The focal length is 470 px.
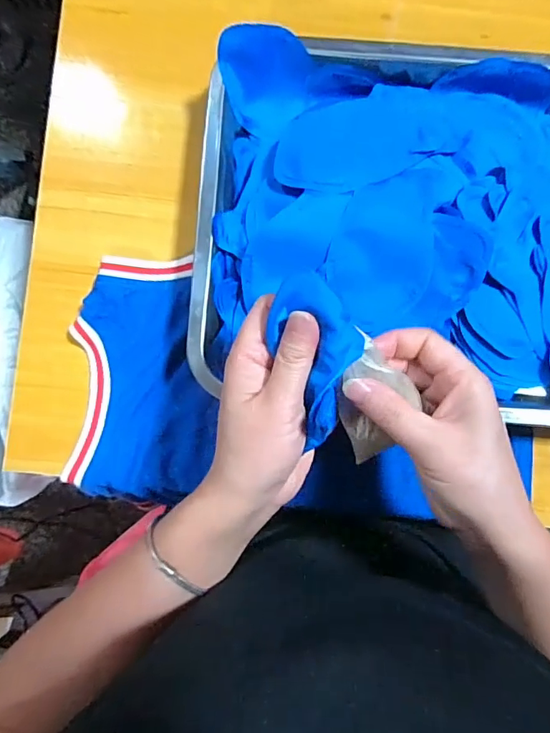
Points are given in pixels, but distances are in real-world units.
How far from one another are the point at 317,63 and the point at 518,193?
0.579 ft

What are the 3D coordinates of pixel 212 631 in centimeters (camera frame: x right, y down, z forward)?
(-3.7, 16.2, 28.5)

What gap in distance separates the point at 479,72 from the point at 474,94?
0.01 metres

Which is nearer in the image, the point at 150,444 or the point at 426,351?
the point at 426,351

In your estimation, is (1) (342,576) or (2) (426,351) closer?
(2) (426,351)

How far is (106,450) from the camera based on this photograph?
374 mm

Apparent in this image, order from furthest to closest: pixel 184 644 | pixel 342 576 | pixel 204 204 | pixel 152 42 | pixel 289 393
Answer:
1. pixel 152 42
2. pixel 204 204
3. pixel 342 576
4. pixel 184 644
5. pixel 289 393

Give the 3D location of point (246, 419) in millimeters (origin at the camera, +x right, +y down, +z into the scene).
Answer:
(-13, 28, 247)

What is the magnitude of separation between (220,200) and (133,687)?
315mm

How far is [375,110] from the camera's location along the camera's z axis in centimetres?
34.8

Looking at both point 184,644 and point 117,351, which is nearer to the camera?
point 184,644

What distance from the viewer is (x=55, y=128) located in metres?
0.41

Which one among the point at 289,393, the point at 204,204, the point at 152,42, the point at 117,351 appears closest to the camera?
the point at 289,393

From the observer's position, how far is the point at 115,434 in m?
0.37

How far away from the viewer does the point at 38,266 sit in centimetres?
39.6

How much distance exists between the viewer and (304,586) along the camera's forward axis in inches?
12.02

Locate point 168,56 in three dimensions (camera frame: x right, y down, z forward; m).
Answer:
(-0.090, -0.270, 0.436)

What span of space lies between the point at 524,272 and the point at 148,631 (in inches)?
13.41

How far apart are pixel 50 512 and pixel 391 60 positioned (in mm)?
896

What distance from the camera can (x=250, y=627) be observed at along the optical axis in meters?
0.29

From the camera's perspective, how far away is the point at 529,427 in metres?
0.34

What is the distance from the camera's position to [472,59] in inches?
13.52

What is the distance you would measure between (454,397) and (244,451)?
114 mm
